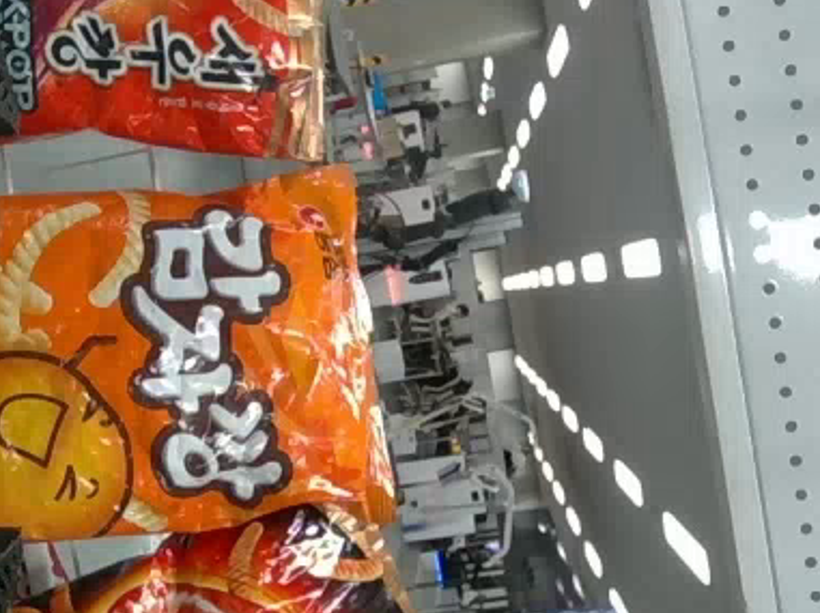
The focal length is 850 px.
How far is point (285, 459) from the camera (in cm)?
35.7
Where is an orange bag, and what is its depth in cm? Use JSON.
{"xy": [65, 364], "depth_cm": 32.7}
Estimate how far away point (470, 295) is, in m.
6.447
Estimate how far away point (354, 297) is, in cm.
39.2
